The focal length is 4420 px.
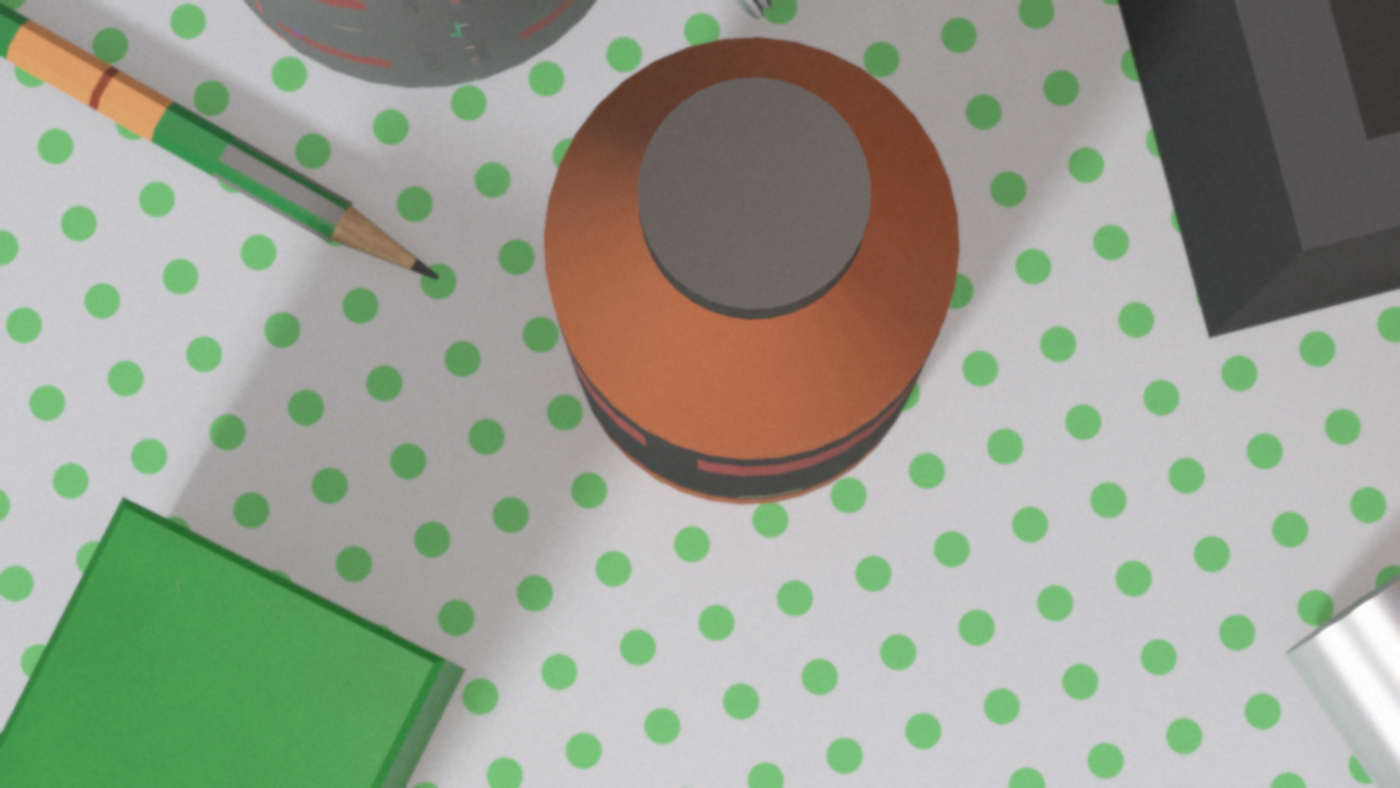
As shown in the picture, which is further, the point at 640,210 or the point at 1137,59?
the point at 1137,59

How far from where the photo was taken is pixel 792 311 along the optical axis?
578 mm

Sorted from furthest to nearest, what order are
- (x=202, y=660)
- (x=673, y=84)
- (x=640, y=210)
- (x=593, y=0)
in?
(x=593, y=0) > (x=202, y=660) > (x=673, y=84) > (x=640, y=210)

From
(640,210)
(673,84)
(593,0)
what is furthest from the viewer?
(593,0)

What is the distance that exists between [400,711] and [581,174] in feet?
0.346

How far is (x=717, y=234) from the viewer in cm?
56.8

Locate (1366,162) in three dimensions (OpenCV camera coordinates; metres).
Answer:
(0.093, -0.032, 0.618)

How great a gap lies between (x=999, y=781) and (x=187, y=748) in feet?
0.456

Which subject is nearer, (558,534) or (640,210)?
(640,210)

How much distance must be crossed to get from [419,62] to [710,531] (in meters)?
0.092

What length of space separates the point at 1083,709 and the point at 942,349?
6.4 cm

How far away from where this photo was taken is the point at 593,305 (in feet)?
1.995

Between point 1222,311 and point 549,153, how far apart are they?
11.6 centimetres

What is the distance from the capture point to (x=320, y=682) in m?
0.676

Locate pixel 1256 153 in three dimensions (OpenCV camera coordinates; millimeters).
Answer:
(80, -35, 636)

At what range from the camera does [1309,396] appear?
2.412ft

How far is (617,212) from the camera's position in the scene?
23.50 inches

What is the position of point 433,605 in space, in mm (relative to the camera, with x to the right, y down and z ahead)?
(-44, 35, 733)

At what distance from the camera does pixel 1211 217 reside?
0.697 m

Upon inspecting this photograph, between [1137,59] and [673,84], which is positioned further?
[1137,59]

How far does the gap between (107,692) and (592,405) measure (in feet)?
0.294

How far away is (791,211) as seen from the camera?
1.863ft

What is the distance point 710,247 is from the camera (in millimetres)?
567
